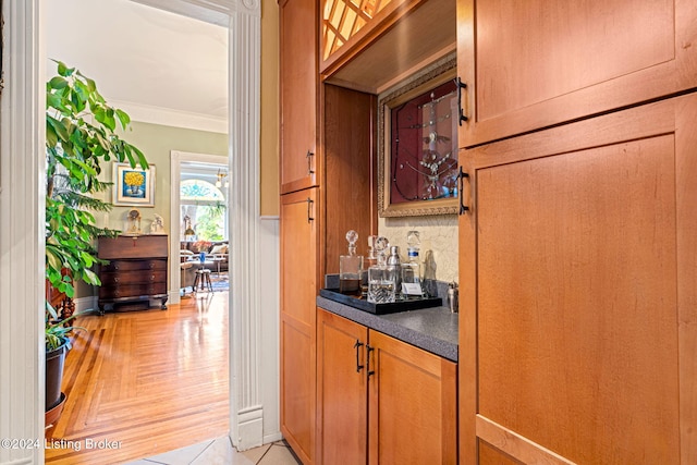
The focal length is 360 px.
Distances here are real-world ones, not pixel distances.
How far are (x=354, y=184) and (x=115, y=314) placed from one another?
16.0ft

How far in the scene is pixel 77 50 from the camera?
3.64 metres

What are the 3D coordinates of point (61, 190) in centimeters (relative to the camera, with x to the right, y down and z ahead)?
(-309, -46, 387)

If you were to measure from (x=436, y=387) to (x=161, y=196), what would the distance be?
576 centimetres

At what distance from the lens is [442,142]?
1571mm

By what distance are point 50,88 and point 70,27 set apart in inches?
73.4

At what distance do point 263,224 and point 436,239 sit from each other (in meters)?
1.04

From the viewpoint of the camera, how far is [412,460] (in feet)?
3.63

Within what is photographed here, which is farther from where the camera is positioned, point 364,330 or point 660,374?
point 364,330

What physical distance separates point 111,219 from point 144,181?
73 centimetres

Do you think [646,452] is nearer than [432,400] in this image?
Yes

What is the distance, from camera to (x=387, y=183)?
1843mm

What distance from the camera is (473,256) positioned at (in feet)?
2.99

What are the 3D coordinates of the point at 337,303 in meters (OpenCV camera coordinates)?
(-0.05, 0.30, 1.52)

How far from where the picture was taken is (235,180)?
2.07 m

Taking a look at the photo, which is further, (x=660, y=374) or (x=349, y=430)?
(x=349, y=430)

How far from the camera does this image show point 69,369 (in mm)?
3119

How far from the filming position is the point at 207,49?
3672 mm

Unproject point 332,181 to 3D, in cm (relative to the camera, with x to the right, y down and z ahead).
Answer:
(-8, -25, 175)

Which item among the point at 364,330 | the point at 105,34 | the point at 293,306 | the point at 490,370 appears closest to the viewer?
the point at 490,370

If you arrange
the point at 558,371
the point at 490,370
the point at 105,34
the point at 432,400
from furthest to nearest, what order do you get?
the point at 105,34 > the point at 432,400 > the point at 490,370 > the point at 558,371

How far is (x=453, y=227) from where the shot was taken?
1512 mm

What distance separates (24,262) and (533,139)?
1916 millimetres
